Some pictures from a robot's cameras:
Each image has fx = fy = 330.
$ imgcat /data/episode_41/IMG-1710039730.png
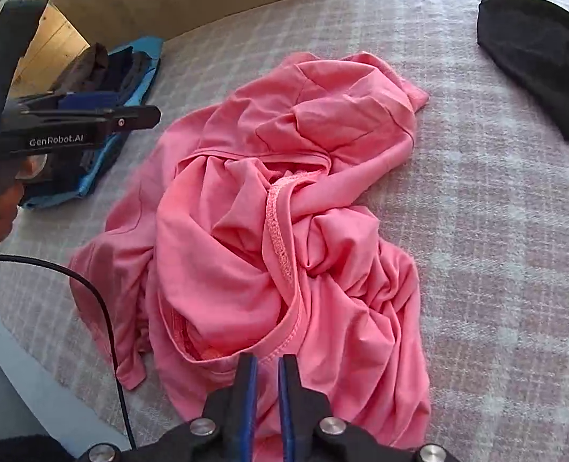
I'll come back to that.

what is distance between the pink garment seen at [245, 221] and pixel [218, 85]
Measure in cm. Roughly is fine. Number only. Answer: 25
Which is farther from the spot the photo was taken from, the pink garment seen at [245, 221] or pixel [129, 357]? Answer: pixel [129, 357]
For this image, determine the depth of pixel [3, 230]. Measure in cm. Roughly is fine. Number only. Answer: 19
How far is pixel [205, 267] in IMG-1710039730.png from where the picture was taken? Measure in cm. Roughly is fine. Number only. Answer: 18
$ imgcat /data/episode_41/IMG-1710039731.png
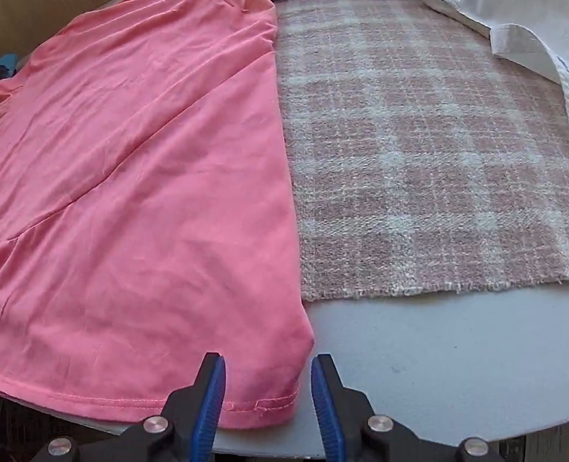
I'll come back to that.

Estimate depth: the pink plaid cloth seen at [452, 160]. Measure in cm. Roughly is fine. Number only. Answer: 17
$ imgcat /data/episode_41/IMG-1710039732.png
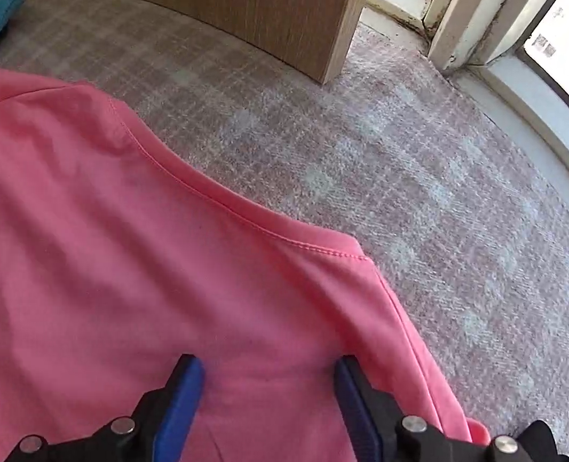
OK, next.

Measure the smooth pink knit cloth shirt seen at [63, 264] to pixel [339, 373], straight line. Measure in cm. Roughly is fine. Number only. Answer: 12
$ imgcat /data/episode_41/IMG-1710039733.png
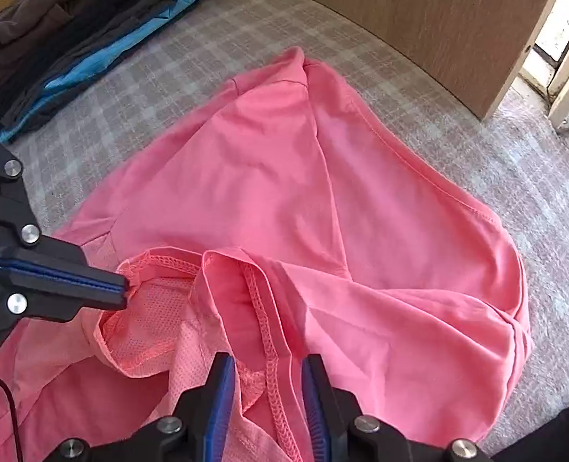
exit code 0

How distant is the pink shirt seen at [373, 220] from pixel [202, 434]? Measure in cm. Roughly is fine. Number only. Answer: 13
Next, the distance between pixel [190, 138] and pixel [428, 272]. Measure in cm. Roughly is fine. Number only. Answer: 16
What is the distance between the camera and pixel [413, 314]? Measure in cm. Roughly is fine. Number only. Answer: 14
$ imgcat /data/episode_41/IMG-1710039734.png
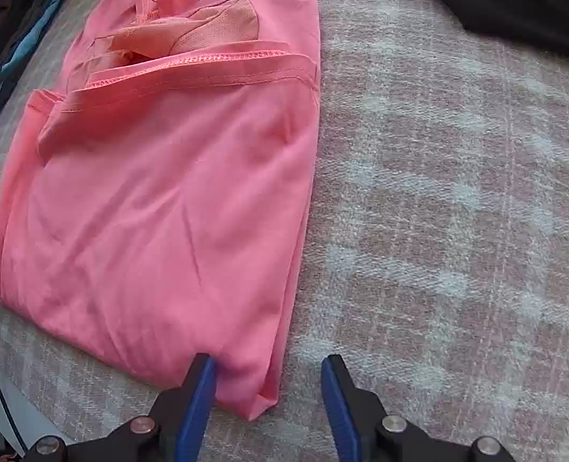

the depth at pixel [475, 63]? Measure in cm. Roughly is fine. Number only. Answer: 13
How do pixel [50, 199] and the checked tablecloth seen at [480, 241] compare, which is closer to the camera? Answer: checked tablecloth seen at [480, 241]
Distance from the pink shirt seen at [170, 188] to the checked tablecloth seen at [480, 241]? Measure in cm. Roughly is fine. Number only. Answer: 13
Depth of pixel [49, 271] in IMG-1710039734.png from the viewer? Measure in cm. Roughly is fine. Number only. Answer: 15
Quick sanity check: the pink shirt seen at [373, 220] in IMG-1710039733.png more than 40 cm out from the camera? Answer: Nope.
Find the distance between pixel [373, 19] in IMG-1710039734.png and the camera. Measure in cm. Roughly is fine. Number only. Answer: 15
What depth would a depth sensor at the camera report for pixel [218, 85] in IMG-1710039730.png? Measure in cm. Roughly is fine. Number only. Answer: 36
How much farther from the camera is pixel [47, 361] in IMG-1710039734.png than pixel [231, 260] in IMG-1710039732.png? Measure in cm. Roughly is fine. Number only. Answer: 3
